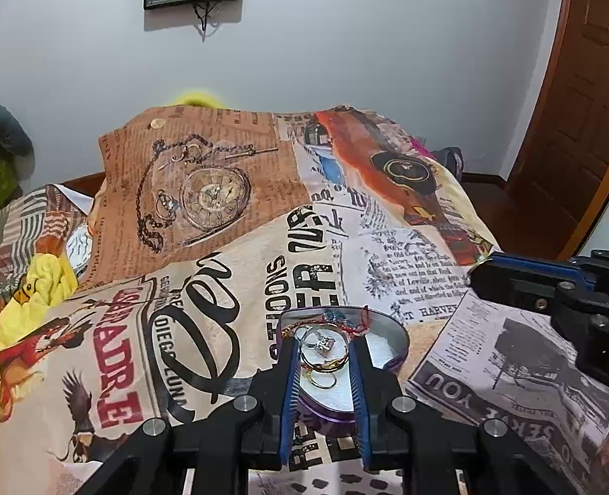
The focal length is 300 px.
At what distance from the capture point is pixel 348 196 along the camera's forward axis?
0.45 metres

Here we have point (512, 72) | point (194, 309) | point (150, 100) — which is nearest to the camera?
point (194, 309)

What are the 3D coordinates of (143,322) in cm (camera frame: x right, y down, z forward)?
(-14.2, 6.2, 23.3)

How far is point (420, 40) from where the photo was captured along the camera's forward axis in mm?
1184

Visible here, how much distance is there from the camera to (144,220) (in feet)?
1.52

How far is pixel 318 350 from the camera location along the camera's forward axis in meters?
0.21

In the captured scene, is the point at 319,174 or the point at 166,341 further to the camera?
the point at 319,174

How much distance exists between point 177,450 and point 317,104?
149.1 centimetres

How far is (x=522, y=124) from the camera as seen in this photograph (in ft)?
5.20

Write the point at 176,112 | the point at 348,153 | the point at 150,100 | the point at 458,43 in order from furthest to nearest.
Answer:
the point at 458,43 > the point at 150,100 > the point at 348,153 > the point at 176,112

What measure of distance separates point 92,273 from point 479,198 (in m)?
2.06

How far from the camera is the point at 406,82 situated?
1.35 m

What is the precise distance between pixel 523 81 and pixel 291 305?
2.21 metres

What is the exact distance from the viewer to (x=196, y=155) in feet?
1.72

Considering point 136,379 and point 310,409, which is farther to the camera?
point 136,379

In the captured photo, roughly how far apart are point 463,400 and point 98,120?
1559 mm

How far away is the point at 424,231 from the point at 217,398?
31.5 cm

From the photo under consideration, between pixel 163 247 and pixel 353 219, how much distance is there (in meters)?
0.30

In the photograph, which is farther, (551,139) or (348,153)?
(551,139)

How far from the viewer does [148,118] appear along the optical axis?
0.53 metres

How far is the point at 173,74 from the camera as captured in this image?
106.7 cm

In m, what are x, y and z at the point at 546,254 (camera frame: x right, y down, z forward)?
(1.478, 0.011, 1.419)

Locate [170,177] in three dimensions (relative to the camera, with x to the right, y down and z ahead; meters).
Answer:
(-0.235, -0.125, 0.485)
